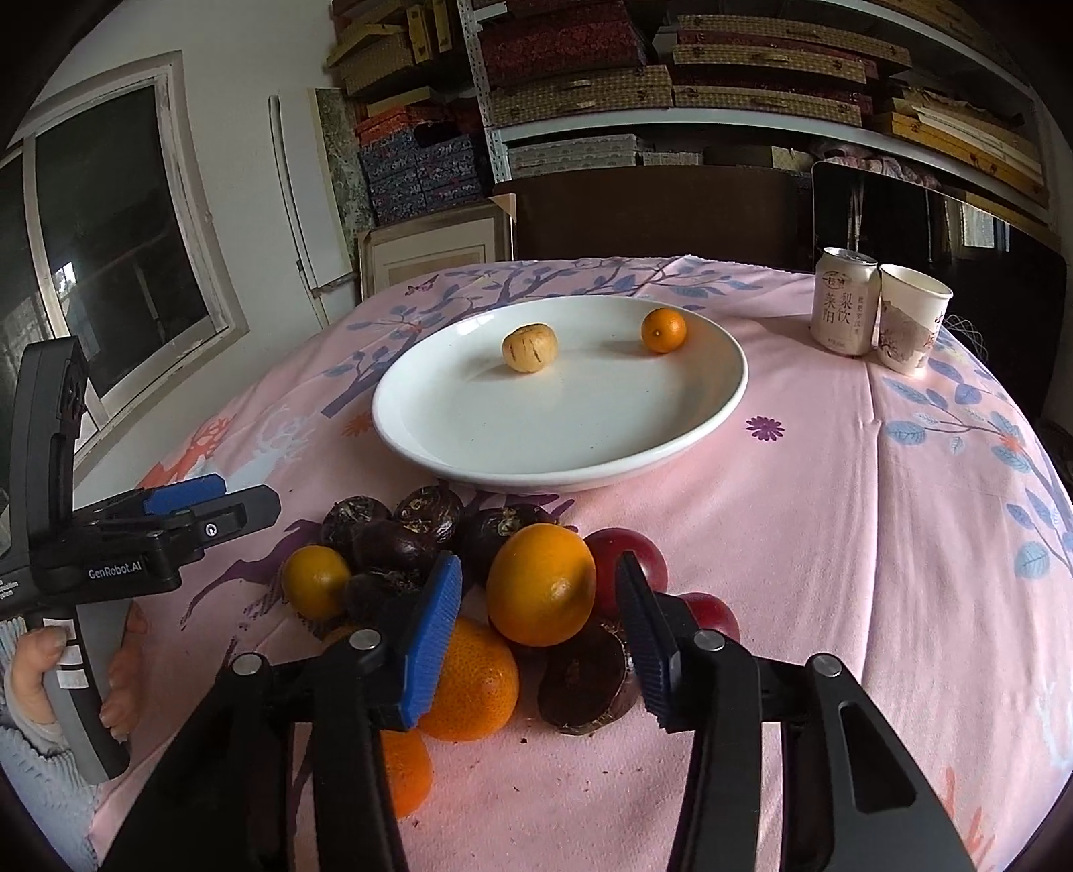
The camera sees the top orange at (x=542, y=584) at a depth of 12.0 cm.
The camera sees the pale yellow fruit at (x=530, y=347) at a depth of 29.7 cm.
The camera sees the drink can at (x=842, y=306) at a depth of 26.5 cm.
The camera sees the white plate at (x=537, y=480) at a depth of 17.9 cm.
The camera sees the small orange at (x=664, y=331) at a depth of 29.6 cm.
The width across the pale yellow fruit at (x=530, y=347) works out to 4.3 cm.
